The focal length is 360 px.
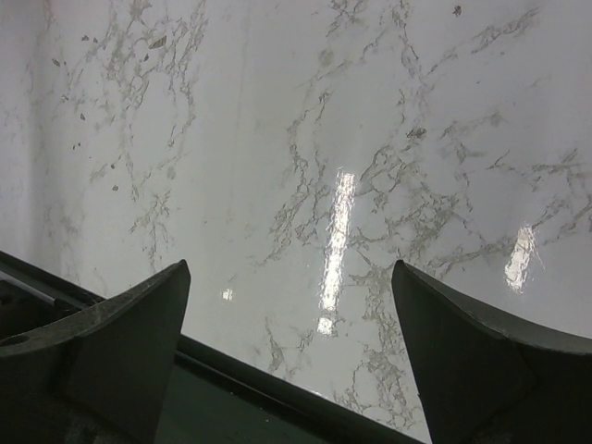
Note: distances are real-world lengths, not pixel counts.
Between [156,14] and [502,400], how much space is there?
42.9cm

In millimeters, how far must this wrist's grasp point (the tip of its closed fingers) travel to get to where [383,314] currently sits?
156

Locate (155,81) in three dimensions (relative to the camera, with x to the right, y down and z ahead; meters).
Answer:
(-0.145, -0.147, 0.375)

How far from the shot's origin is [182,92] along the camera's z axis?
359 millimetres

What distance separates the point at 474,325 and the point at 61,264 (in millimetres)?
538

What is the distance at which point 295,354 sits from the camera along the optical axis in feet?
1.049

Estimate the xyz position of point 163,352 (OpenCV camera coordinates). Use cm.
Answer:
(-4.4, 4.4, 12.1)

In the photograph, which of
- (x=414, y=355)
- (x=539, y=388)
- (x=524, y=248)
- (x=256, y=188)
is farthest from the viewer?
(x=256, y=188)

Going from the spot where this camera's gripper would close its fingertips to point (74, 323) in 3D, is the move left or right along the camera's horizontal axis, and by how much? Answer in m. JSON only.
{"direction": "left", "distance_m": 0.052}

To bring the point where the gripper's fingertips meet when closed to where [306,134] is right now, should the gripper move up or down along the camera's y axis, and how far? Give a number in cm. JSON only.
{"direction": "up", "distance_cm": 9.4}

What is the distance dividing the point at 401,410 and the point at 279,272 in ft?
0.480

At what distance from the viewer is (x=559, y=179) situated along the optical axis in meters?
0.220

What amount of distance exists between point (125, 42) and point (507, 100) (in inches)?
15.02

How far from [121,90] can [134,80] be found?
0.91 inches

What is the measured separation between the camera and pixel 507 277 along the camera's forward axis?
0.237 metres

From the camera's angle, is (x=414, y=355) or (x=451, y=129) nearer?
(x=414, y=355)

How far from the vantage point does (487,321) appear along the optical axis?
3.41 inches

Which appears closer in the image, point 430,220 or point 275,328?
point 430,220

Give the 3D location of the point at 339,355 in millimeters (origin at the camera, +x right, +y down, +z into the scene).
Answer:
(37, 110, 300)

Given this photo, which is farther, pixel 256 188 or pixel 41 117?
pixel 41 117

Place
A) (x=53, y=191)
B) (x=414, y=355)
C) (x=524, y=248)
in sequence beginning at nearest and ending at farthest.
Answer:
(x=414, y=355), (x=524, y=248), (x=53, y=191)

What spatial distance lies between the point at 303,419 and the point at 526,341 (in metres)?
0.298

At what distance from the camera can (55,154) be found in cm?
47.3

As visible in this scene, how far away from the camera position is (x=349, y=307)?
29.2 centimetres

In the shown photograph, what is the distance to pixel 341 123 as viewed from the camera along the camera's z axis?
0.283m

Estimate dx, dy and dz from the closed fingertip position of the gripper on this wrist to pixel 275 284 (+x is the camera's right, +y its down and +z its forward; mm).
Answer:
(-15, 34, 175)

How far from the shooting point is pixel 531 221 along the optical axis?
0.228 meters
